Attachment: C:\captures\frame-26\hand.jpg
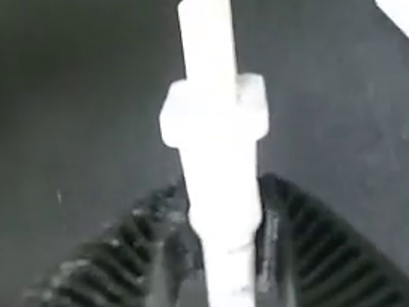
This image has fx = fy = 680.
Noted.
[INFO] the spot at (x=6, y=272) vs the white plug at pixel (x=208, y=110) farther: the spot at (x=6, y=272)
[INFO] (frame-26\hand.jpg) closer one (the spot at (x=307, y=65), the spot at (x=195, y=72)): the spot at (x=195, y=72)
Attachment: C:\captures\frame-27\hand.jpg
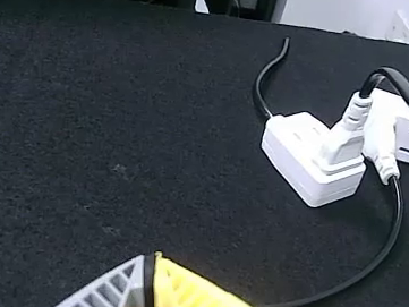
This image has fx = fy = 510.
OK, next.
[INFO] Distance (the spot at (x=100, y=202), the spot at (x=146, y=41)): 14.9 cm
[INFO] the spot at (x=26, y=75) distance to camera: 28.1 cm
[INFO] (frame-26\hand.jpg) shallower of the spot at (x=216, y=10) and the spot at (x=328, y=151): the spot at (x=216, y=10)
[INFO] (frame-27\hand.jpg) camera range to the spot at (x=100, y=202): 21.9 cm
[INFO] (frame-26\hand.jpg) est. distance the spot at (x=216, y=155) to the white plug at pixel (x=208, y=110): 0.8 cm
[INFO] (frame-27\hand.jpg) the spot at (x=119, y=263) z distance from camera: 19.7 cm
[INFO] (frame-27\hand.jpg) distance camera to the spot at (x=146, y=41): 33.6 cm
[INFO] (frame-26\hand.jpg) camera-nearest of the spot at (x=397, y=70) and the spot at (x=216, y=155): the spot at (x=216, y=155)
